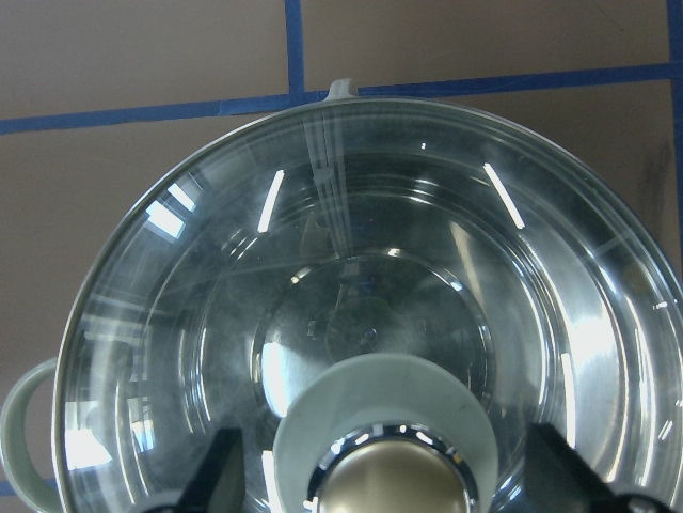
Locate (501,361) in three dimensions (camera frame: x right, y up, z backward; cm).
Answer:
(7.8, -5.6, -25.3)

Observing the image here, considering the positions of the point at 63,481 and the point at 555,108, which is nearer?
the point at 63,481

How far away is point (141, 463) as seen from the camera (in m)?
0.201

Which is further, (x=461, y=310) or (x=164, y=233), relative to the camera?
(x=461, y=310)

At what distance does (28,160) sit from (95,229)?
6.3 centimetres

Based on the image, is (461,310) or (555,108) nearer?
(461,310)

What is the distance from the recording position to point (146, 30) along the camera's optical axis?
1.036 feet

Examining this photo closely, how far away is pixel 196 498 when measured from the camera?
11.0 centimetres

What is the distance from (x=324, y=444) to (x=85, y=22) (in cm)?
31.4

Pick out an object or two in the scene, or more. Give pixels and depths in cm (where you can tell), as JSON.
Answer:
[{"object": "lid", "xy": [352, 268]}, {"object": "inner bowl", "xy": [374, 322], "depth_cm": 26.8}]

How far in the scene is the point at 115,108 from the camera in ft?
1.040

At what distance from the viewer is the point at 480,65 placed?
31.0 centimetres

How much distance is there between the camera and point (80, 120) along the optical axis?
318mm

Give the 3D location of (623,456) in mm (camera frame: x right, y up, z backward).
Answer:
(109, -80, -193)

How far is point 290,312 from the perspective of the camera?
267 millimetres

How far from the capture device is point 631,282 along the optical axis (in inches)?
7.25

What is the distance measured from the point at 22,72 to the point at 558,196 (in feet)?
1.094

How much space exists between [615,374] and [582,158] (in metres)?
0.161
